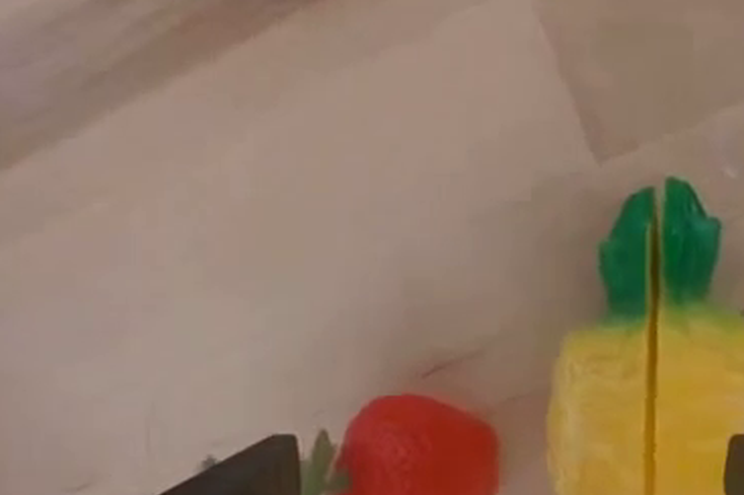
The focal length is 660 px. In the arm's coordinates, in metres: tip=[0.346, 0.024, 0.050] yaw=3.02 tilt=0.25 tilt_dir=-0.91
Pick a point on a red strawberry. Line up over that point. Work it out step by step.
Red strawberry: at (412, 475)
Going straight down, the gripper lands at: (543, 367)
Error right in the image ~ -0.027 m
Error up in the image ~ -0.018 m
Image right, in the arm's axes = (cos(yaw), sin(yaw)) = (cos(3.02), sin(3.02)) = (-0.993, 0.121)
Image up, in the arm's axes = (-sin(yaw), cos(yaw)) = (-0.121, -0.993)
Move = error right * image right + error up * image up = -0.027 * (-0.993, 0.121) + (-0.018) * (-0.121, -0.993) = (0.029, 0.015) m
New position = tip + move = (0.346, 0.024) + (0.029, 0.015) = (0.375, 0.039) m
Distance to move = sqrt(0.029**2 + 0.015**2) = 0.033 m
Lined up before moving (within 0.02 m)? 0.033 >= 0.02, so no
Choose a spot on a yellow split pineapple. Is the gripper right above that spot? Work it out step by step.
Yellow split pineapple: at (659, 433)
Going straight down, the gripper lands at: (543, 367)
Error right in the image ~ 0.024 m
Error up in the image ~ -0.002 m
Image right, in the arm's axes = (cos(yaw), sin(yaw)) = (cos(3.02), sin(3.02)) = (-0.993, 0.121)
Image up, in the arm's axes = (-sin(yaw), cos(yaw)) = (-0.121, -0.993)
Move = error right * image right + error up * image up = 0.024 * (-0.993, 0.121) + (-0.002) * (-0.121, -0.993) = (-0.024, 0.005) m
New position = tip + move = (0.346, 0.024) + (-0.024, 0.005) = (0.322, 0.029) m
Distance to move = sqrt((-0.024)**2 + 0.005**2) = 0.025 m
Lined up (within 0.02 m)? 0.025 >= 0.02, so no
